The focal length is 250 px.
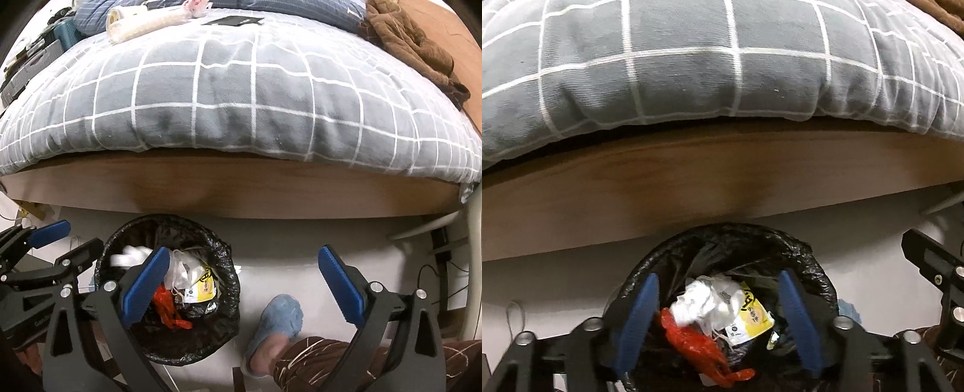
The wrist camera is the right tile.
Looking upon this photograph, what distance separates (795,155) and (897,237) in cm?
63.8

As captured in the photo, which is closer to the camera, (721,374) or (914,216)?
(721,374)

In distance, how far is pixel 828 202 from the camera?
334 millimetres

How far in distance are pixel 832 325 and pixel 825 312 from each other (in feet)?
0.034

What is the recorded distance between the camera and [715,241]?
1.039ft

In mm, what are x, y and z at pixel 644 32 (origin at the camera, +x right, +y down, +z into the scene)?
(-34, -74, 91)

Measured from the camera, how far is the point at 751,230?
12.25 inches

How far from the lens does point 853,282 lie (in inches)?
21.38

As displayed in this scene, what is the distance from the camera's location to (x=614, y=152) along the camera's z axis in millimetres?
156

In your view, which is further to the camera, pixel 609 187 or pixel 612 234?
pixel 612 234

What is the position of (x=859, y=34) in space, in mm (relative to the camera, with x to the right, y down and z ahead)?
(84, -102, 114)

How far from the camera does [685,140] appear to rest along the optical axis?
164 millimetres

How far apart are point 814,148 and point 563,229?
0.264 metres

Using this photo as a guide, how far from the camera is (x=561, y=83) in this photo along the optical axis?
89mm

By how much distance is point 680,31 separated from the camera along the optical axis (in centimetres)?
9.5

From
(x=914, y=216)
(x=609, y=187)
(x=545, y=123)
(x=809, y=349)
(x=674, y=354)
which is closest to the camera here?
(x=809, y=349)

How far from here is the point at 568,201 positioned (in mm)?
188

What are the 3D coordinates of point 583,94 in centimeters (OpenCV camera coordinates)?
(-6.4, -4.8, 9.6)

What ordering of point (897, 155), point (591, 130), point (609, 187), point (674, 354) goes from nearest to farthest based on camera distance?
point (591, 130) → point (609, 187) → point (897, 155) → point (674, 354)

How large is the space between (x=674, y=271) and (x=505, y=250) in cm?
24.6

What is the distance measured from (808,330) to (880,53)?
170 millimetres

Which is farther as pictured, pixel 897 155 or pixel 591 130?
pixel 897 155

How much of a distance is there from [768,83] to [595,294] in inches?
21.51
